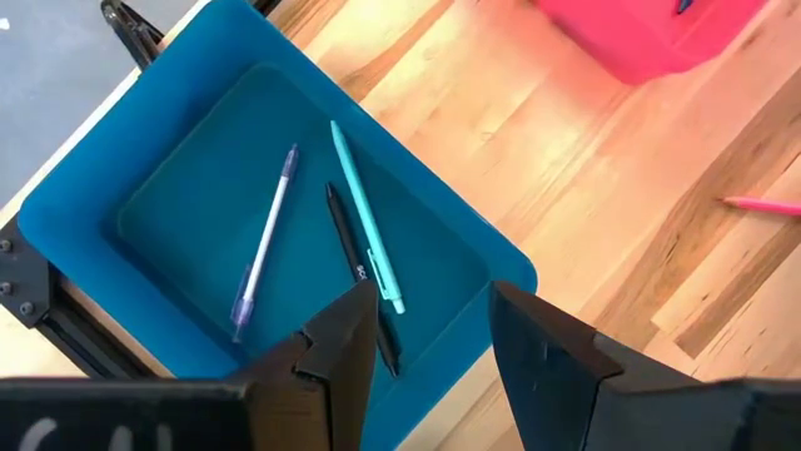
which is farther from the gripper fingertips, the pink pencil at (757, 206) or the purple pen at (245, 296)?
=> pink pencil
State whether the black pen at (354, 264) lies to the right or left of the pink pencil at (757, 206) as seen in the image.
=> left
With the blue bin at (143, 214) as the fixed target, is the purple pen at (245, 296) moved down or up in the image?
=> up
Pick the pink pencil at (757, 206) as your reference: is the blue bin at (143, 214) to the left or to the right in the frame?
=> left
